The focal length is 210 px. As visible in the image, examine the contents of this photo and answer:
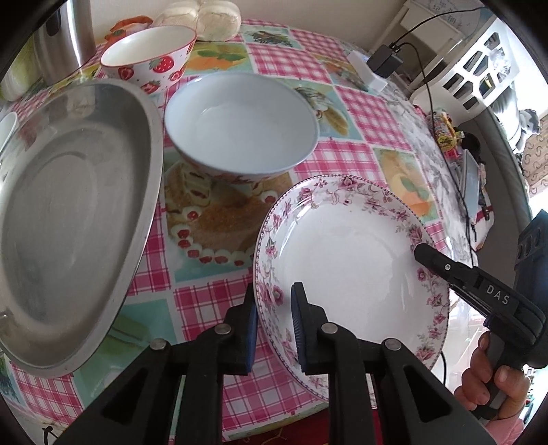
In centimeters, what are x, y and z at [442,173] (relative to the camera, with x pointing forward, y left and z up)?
(30.4, -33.7, 12.4)

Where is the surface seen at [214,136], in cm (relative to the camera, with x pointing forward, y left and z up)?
(15.1, 4.7, 7.9)

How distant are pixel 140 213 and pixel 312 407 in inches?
7.62

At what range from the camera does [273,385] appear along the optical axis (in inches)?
5.24

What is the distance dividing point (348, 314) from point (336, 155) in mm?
167

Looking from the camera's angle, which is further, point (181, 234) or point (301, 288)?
point (181, 234)

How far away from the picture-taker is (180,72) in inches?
6.60

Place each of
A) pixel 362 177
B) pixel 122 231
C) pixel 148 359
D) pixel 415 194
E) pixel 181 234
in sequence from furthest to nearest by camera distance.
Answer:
pixel 415 194 → pixel 362 177 → pixel 181 234 → pixel 122 231 → pixel 148 359

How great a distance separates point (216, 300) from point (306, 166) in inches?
5.85

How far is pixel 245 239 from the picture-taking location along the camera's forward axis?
0.537ft

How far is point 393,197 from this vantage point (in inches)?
6.70

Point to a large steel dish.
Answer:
(69, 212)

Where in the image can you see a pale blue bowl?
(240,123)

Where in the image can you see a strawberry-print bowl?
(147, 56)

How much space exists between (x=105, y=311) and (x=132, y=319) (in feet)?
0.212

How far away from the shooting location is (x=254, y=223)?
16.9cm

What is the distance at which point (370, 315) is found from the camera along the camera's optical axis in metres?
0.153

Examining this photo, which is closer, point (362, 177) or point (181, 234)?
point (181, 234)

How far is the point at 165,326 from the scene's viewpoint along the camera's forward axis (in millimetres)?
128

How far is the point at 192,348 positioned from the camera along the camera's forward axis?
0.064m
